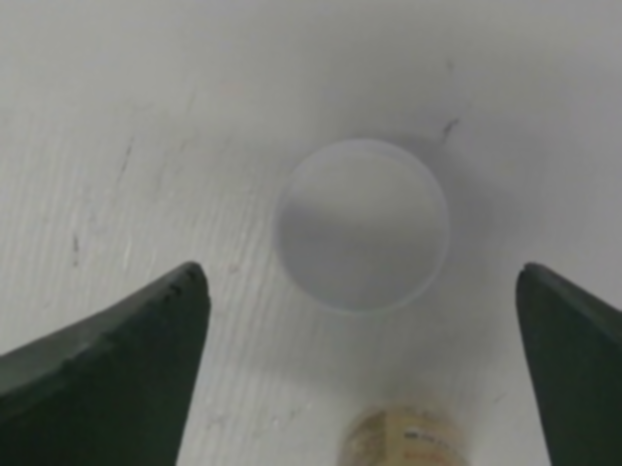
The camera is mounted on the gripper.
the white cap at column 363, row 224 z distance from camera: 14.4cm
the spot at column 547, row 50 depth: 21.8cm
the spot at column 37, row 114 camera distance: 24.3cm
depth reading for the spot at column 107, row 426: 9.7cm
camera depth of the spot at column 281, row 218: 14.8cm
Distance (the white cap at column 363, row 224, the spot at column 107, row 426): 7.2cm
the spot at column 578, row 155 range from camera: 21.9cm
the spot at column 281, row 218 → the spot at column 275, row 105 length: 9.6cm
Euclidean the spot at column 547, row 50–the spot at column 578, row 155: 4.2cm
